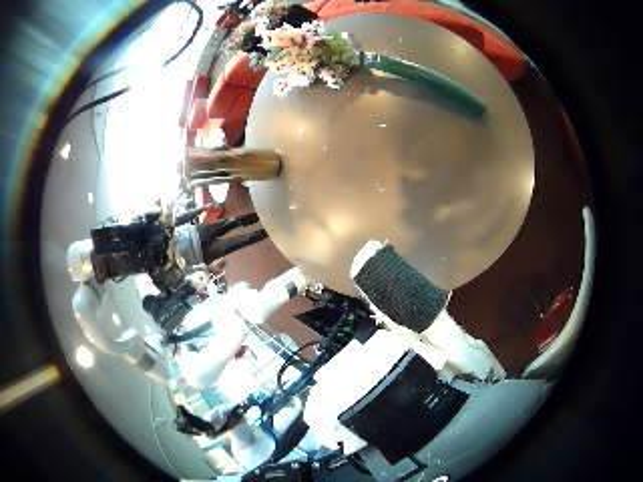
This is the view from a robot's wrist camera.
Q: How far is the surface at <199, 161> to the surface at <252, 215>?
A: 1327 millimetres
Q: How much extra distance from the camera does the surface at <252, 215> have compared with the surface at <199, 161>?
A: 1258 millimetres
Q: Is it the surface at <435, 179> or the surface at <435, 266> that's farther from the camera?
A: the surface at <435, 266>
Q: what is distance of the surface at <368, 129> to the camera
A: 272 millimetres
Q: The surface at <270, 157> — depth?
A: 420 millimetres
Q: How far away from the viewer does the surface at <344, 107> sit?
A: 282 millimetres
